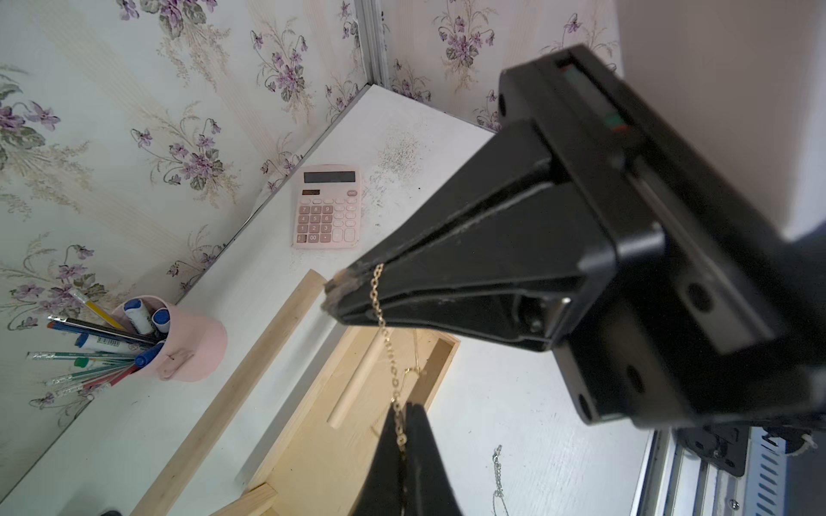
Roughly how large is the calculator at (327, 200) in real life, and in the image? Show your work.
Physical span ≈ 14.9 cm
Opposite edges: (325, 249), (330, 164)
Span in pixels = √((330 − 325)² + (249 − 164)²) = 85 px
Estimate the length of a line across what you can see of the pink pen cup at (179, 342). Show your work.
Physical span ≈ 9.4 cm
Opposite edges: (177, 380), (182, 309)
Span in pixels = √((182 − 177)² + (380 − 309)²) = 71 px
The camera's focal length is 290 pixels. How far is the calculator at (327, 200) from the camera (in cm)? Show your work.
Depth = focal length × physical span / span in pixels = 290 × 14.9 / 85 = 50.8 cm
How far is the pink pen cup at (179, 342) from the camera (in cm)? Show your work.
Depth = focal length × physical span / span in pixels = 290 × 9.4 / 71 = 38.4 cm
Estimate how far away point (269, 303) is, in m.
0.480
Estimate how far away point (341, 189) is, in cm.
53.1
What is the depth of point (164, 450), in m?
0.402
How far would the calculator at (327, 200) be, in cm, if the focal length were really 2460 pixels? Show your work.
Depth = focal length × physical span / span in pixels = 2460 × 14.9 / 85 = 431.2 cm
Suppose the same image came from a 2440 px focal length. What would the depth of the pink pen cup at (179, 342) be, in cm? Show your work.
Depth = focal length × physical span / span in pixels = 2440 × 9.4 / 71 = 323.0 cm
